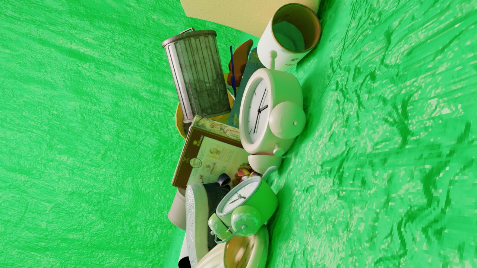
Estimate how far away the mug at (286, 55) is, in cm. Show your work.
Opposite edges: (302, 4), (267, 67)
Actual span ≈ 12.3 cm
Span in pixels = sqrt((302 - 267)^2 + (67 - 4)^2) = 72 px
Focal length ≈ 340 px
Distance = focal length * actual span / span in pixels = 340 * 12.3 / 72 = 58.1 cm
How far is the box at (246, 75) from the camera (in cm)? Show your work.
Opposite edges: (256, 47), (231, 126)
Actual span ≈ 18.8 cm
Span in pixels = sqrt((256 - 231)^2 + (126 - 47)^2) = 83 px
Distance = focal length * actual span / span in pixels = 340 * 18.8 / 83 = 77.0 cm
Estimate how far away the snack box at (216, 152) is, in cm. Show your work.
Opposite edges: (175, 168), (251, 168)
Actual span ≈ 13.8 cm
Span in pixels = 251 - 175 = 76 px
Distance = focal length * actual span / span in pixels = 340 * 13.8 / 76 = 61.7 cm
